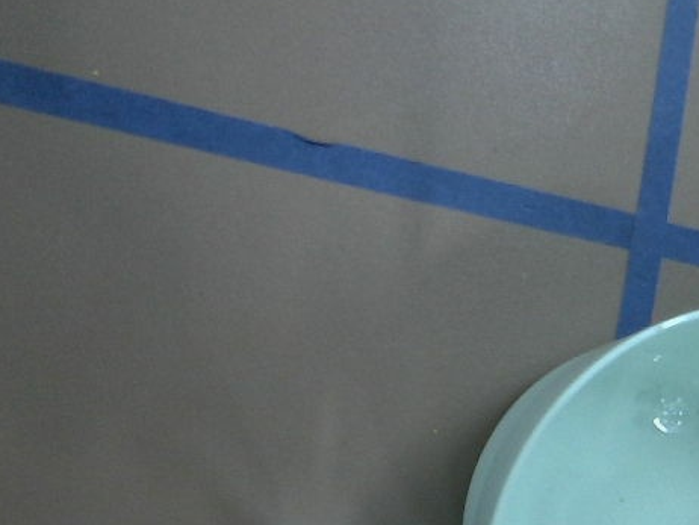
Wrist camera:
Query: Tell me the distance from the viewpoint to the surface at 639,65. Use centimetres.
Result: 19.2 cm.
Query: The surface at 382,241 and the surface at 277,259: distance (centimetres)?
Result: 2.7 cm.
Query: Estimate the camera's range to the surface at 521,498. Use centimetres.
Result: 17.5 cm.
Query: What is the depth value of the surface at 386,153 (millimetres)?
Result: 180 mm.
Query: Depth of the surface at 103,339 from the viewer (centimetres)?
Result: 16.7 cm.
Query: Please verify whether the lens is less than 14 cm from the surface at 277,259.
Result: Nope.
